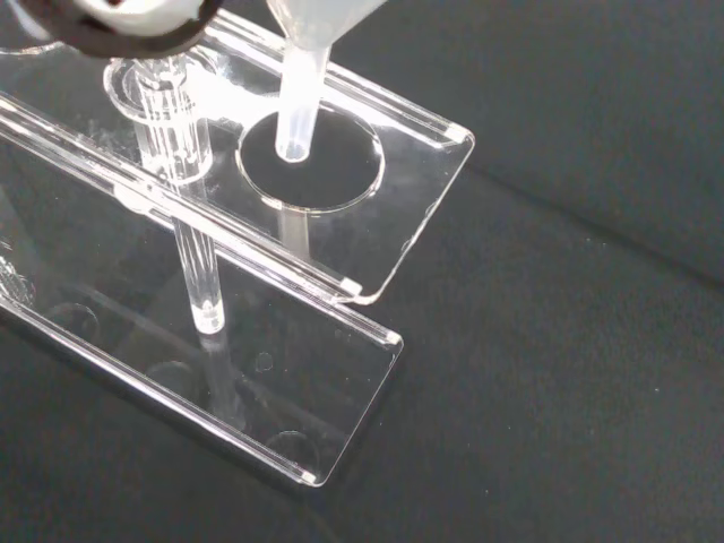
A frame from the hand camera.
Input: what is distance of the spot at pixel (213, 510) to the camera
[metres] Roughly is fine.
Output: Roughly 0.34 metres.
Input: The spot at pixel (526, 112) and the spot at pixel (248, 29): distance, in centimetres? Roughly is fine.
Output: Around 30 centimetres, point to point.
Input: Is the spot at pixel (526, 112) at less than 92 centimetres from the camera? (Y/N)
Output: Y
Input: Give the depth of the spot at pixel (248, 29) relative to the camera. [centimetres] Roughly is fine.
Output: 24 centimetres.
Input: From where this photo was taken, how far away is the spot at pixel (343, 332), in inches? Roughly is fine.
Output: Close to 16 inches.
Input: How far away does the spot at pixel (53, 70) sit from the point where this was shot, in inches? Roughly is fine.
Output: Somewhere near 9 inches.
